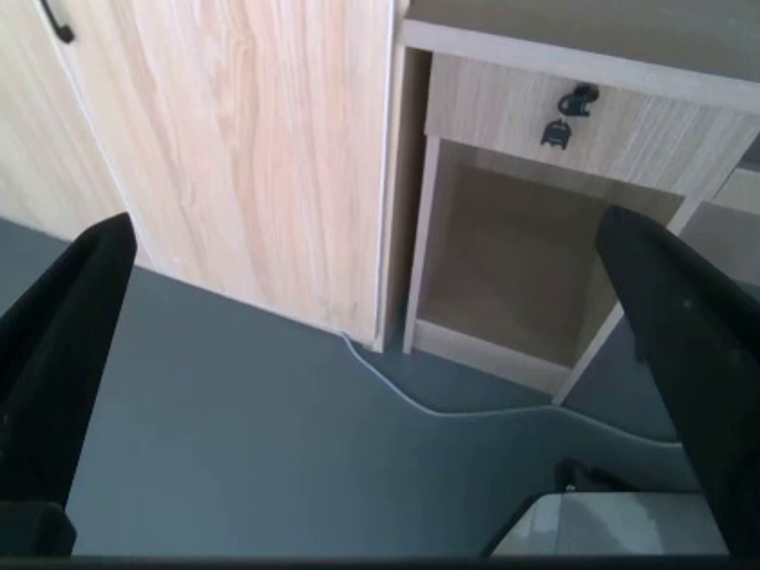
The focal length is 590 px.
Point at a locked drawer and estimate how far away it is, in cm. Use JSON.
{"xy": [652, 142], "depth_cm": 57.5}
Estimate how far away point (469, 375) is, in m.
1.086
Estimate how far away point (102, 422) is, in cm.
103.2
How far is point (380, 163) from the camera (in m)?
0.691
